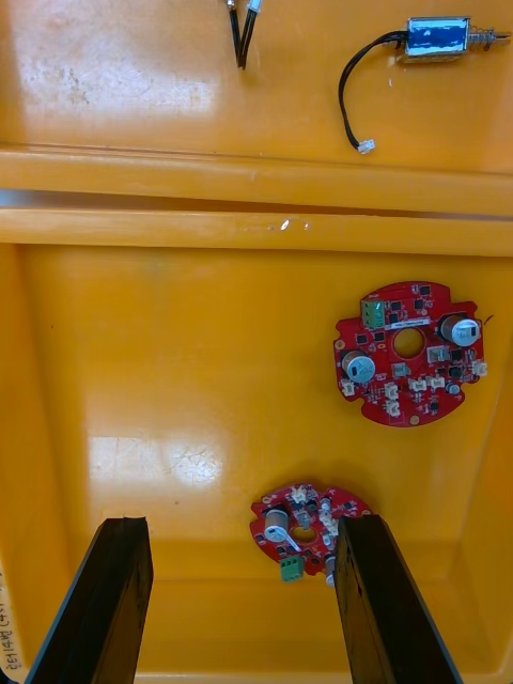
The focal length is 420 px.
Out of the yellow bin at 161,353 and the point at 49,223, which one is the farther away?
yellow bin at 161,353
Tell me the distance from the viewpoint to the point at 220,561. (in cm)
32.0
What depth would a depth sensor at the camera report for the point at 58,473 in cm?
29.3
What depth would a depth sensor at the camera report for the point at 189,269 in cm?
24.5
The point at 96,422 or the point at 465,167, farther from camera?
point at 96,422
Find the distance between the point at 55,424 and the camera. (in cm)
27.9
